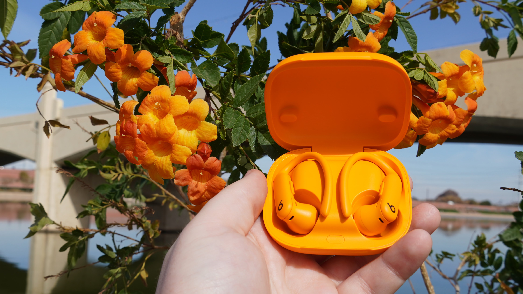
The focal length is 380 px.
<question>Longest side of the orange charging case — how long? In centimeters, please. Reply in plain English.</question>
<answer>around 11.0 cm</answer>
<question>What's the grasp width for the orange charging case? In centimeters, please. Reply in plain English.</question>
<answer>The orange charging case: about 7.0 cm.</answer>
